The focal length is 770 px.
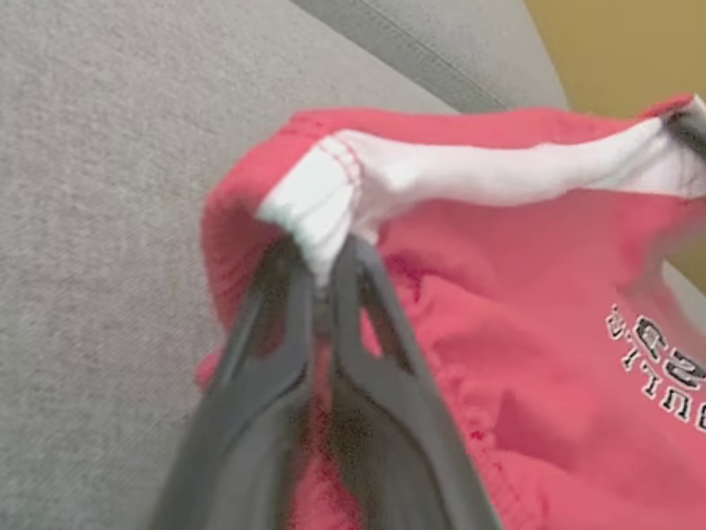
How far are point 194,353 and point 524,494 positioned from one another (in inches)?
2.73

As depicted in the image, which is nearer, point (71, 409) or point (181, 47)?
point (71, 409)

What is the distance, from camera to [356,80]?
31.3 centimetres

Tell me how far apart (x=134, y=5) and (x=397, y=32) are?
35.3 centimetres

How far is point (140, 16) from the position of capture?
0.210m

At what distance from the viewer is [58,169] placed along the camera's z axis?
0.506 feet

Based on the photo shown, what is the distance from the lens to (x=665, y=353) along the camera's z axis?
30.8 centimetres

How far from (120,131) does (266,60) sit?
0.306ft

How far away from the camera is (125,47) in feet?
0.636

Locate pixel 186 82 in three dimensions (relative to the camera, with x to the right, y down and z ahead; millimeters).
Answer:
(-46, -50, 207)

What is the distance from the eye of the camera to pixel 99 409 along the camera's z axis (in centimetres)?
13.4

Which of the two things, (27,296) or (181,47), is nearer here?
(27,296)

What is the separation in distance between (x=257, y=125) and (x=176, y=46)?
32mm

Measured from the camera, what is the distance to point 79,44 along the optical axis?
0.592 ft

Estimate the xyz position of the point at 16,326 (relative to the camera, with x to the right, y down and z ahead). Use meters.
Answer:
(-0.057, 0.011, 0.130)

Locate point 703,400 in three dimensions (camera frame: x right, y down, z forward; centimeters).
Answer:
(12.8, 4.9, 29.2)

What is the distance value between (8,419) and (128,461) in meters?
0.022

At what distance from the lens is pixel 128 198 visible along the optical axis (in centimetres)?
16.5

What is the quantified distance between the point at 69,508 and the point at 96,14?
0.129 metres

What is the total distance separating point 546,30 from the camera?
34.15 inches
